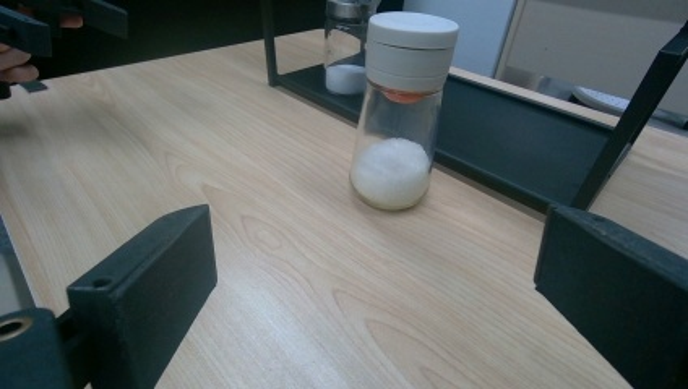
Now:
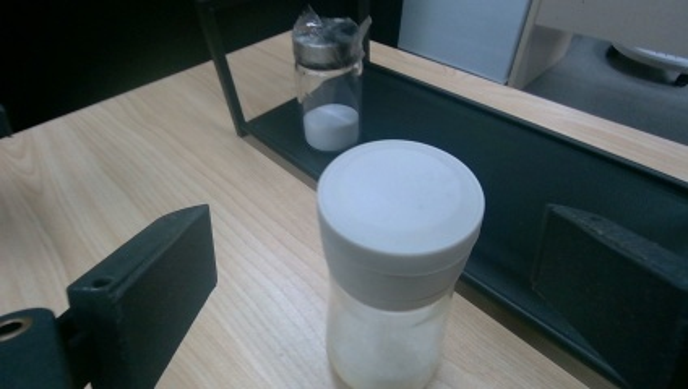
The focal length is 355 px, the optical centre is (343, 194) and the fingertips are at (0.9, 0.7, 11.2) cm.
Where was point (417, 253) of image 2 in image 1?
[426, 32]
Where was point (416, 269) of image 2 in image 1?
[425, 43]
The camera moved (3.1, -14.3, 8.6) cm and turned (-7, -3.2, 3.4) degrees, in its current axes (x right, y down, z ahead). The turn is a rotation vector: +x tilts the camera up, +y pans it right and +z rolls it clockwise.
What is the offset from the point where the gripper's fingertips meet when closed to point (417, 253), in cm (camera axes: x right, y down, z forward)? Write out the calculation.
In image 1: (426, 32)
Lens distortion: small
Without the rotation = (426, 32) rotated by (7, 3.2, -3.4) degrees = (442, -33)
Shift in y = -33 - 253 = -286 px
Pixels from centre = -33 - 194 = -227 px
Depth = (focal length * move down - pixels from centre * move ahead) / shift = (355 * (-14.3) - (-227) * 8.6) / (-286) = (-5076.5 - (-1952.2)) / (-286) = -3124.3 / (-286) = 10.9 cm
Right of the camera = (x - centre x) * depth / focal length = (417 - 343) * 10.9 / 355 = 2.3 cm
Down from the camera = (y - centre y) * depth / focal length = (253 - 194) * 10.9 / 355 = 1.8 cm
From the fingertips = (right, down, depth) - fingertips = (2.3, 1.8, 10.9) - (0.9, 0.7, 11.2) = (1.4, 1.1, -0.3) cm
If I closed now, would that point be between the fingertips? yes
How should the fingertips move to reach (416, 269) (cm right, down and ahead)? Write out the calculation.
In image 1: (425, 43)
Lens distortion: small
Without the rotation = (425, 43) rotated by (7, 3.2, -3.4) degrees = (441, -20)
Shift in y = -20 - 269 = -289 px
Pixels from centre = -20 - 194 = -214 px
Depth = (focal length * move down - pixels from centre * move ahead) / shift = (355 * (-14.3) - (-214) * 8.6) / (-289) = (-5076.5 - (-1840.4)) / (-289) = -3236.1 / (-289) = 11.2 cm
Right of the camera = (x - centre x) * depth / focal length = (416 - 343) * 11.2 / 355 = 2.3 cm
Down from the camera = (y - centre y) * depth / focal length = (269 - 194) * 11.2 / 355 = 2.4 cm
From the fingertips = (right, down, depth) - fingertips = (2.3, 2.4, 11.2) - (0.9, 0.7, 11.2) = (1.4, 1.7, 0.0) cm
If I closed now, would that point be between the fingertips? maybe
